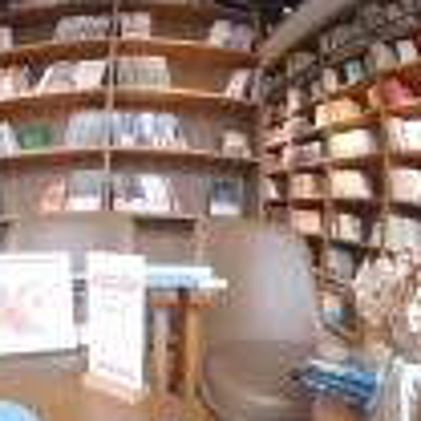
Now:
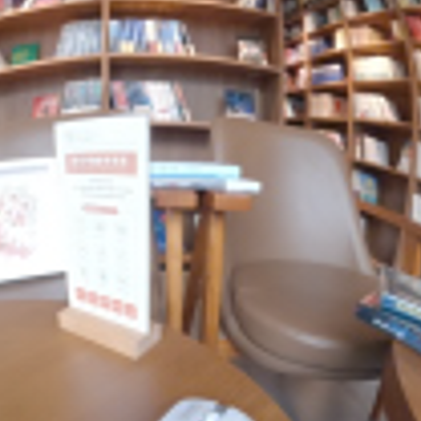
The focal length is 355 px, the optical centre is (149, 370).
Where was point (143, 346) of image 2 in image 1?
[138, 396]
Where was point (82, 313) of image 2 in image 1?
[97, 376]
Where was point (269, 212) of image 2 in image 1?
[240, 299]
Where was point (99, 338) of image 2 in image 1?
[109, 391]
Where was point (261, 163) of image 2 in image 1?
[234, 258]
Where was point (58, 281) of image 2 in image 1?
[73, 354]
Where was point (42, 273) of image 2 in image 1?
[57, 348]
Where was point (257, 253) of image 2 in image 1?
[229, 334]
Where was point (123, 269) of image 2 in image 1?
[127, 348]
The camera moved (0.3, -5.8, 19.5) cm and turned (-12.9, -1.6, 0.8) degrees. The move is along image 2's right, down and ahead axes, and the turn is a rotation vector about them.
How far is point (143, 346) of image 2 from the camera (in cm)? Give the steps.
Match in image 1: (138, 396)
Lens distortion: small
Corrected for the turn = (138, 396) rotated by (12.9, 1.6, -0.8) degrees = (148, 316)
Parallax in y = 316 − 346 = -30 px
Pixels from centre = 316 − 370 = -54 px
Depth = (focal length × move down − pixels from centre × move ahead) ÷ parallax = (355 × (-5.8) − (-54) × 19.5) ÷ (-30) = (-2059 − (-1053)) ÷ (-30) = -1006 ÷ (-30) = 33.5 cm
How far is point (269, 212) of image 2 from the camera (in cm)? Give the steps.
Match in image 1: (240, 299)
Lens distortion: too large to triangulate
Depth ≈ 83.9 cm
